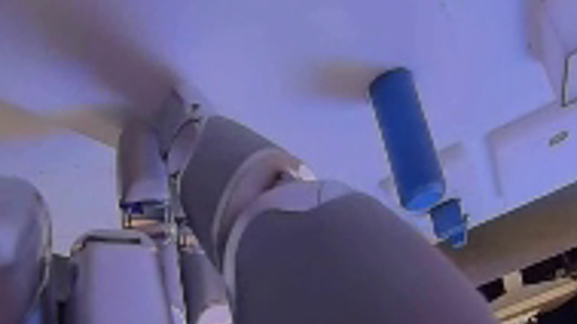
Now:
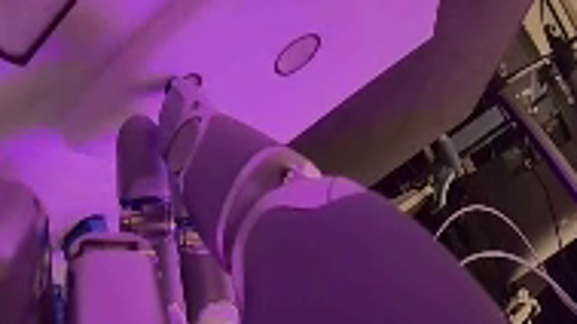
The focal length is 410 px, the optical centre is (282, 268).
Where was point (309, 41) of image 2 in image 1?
out of view
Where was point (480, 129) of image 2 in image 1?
out of view
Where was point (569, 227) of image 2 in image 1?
out of view
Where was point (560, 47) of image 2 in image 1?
out of view
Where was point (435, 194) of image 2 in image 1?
out of view
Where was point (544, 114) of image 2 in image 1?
out of view
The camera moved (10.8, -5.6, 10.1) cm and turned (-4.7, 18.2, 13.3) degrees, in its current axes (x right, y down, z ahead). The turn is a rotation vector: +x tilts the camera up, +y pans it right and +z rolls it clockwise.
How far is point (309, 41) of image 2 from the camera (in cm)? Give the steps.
In image 1: out of view, so can't triangulate
Estimated depth ≈ 16.4 cm
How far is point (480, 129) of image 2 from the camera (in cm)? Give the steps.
In image 1: out of view, so can't triangulate
Estimated depth ≈ 123.3 cm
